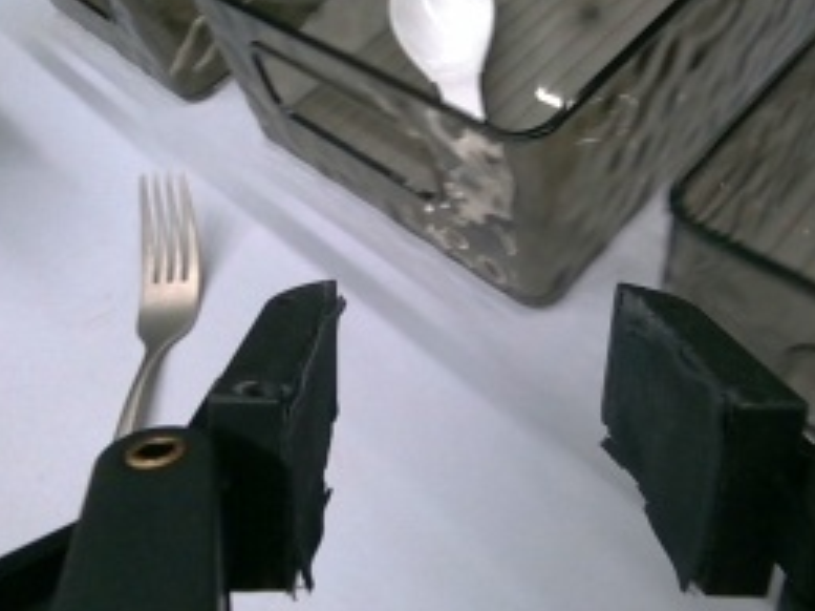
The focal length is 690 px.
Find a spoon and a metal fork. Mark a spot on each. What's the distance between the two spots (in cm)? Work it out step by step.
Spoon: at (442, 4), depth ~ 28.1 cm
Metal fork: at (171, 266), depth ~ 25.9 cm
Gap in the image plane ~ 15.0 cm
Depth gap = 28.1 - 25.9 = 2.2 cm
Straight-line distance = sqrt(gap in the image plane**2 + depth gap**2) = sqrt(15.0**2 + 2.2**2) = 15.2 cm
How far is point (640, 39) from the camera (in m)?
0.166
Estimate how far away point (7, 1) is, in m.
0.404
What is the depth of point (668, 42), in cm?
17.6
